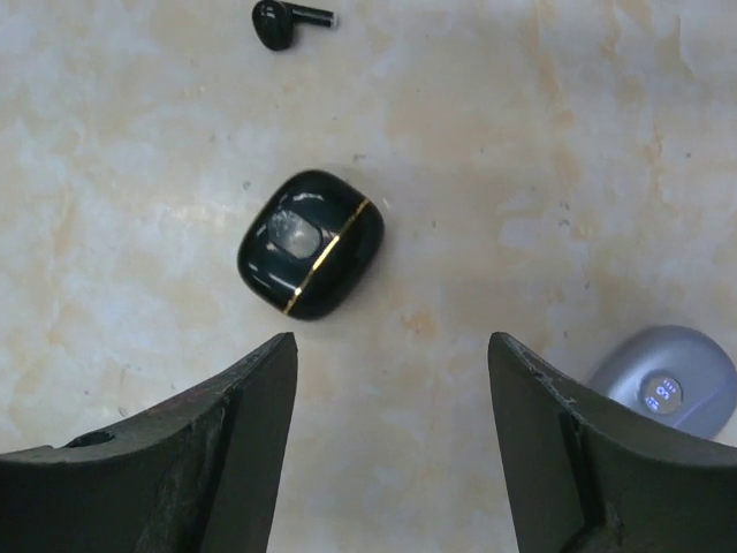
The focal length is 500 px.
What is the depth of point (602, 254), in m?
0.21
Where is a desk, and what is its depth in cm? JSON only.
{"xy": [608, 138], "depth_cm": 20.7}
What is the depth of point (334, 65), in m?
0.20
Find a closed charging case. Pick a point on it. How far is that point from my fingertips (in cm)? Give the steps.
Where the fingertips would meet: at (392, 348), depth: about 14.9 cm
Closed charging case: at (310, 244), depth: about 17.9 cm
Forward = object depth - fingertip depth = 17.9 - 14.9 = 3.0 cm
Right of the fingertips: about -3.0 cm
Down from the fingertips: about -3.3 cm
Straight-line distance = sqrt(forward^2 + right^2 + down^2) = sqrt(3.0^2 + (-3.0)^2 + (-3.3)^2) = 5.4 cm
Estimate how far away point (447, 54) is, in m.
0.20
